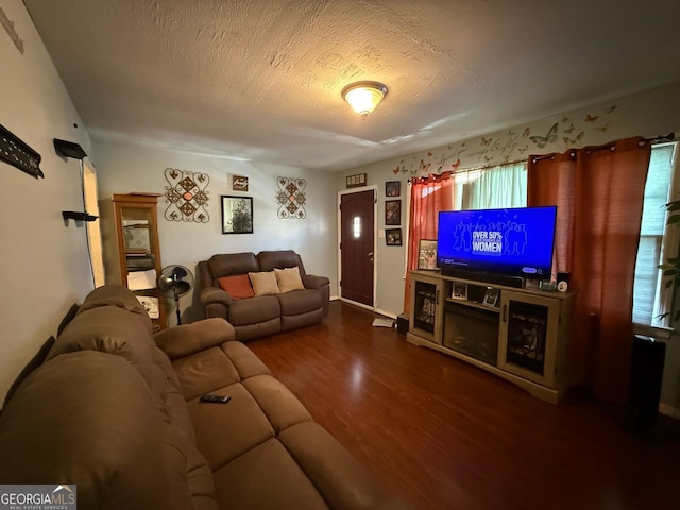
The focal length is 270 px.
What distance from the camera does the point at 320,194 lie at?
191 inches

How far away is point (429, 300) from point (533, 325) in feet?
3.31

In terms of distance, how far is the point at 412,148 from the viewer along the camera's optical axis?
3.42m

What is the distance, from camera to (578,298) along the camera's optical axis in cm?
225

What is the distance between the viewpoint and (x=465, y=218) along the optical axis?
2.79 meters

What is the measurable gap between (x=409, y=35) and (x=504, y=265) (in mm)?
2009

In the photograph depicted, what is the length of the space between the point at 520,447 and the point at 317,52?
8.81ft

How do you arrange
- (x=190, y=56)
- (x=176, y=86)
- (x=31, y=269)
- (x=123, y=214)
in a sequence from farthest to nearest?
(x=123, y=214) > (x=176, y=86) > (x=190, y=56) > (x=31, y=269)

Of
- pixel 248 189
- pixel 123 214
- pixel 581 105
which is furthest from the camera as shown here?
pixel 248 189

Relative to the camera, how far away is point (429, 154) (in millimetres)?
3455

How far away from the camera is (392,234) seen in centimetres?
404

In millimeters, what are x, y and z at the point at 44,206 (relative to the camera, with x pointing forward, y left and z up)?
(1237, 1352, 221)

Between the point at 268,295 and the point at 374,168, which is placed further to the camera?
the point at 374,168

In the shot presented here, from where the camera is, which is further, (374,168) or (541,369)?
(374,168)

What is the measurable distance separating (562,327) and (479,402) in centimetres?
87

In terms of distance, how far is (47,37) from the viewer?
1367 millimetres

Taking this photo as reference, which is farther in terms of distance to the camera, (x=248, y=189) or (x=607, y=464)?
(x=248, y=189)

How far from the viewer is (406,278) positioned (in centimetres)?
373

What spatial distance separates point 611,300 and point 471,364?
1.24 metres

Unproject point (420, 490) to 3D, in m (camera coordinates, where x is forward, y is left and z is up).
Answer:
(1.45, -0.43, -1.26)

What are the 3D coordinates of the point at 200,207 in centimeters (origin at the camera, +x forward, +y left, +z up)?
(373, 193, 65)

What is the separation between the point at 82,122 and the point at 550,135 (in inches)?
165

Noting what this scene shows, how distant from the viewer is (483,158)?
291cm
